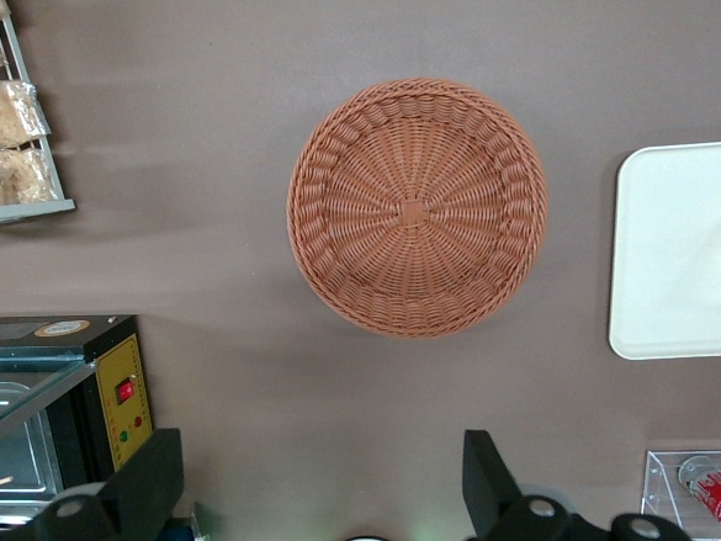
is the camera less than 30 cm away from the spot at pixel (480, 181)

No.

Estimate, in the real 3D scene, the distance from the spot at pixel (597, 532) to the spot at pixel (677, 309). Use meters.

0.611 m.

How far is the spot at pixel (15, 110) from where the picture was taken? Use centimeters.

56.1 cm.

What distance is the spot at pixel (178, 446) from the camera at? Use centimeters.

14.7 cm.

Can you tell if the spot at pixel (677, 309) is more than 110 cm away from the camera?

No.

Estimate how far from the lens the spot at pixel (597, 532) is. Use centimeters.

10.1 cm.

